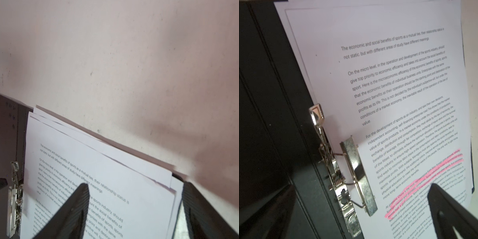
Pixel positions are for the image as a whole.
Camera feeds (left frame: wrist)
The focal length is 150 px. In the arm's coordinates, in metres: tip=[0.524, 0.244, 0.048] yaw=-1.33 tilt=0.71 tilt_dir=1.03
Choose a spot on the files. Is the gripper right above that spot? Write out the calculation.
Files: pixel (101, 169)
Spot straight below the gripper: (151, 173)
Offset right in the picture: about -0.054 m
Offset up in the picture: about -0.007 m, ignoring height (the point only appears above the landing spot because of the viewpoint)
Picture right, in the arm's axes = (cos(yaw), sin(yaw)) = (cos(-1.33), sin(-1.33)) = (0.238, -0.971)
Picture up, in the arm's axes = (-sin(yaw), cos(yaw)) = (0.971, 0.238)
Move = offset right * picture right + offset up * picture up = -0.054 * (0.238, -0.971) + (-0.007) * (0.971, 0.238) = (-0.020, 0.051) m
Target = tip + move = (0.524, 0.244) + (-0.020, 0.051) = (0.504, 0.295) m
Distance to move = sqrt((-0.020)^2 + 0.051^2) = 0.055 m
Lined up (within 0.02 m)? 0.055 >= 0.02, so no
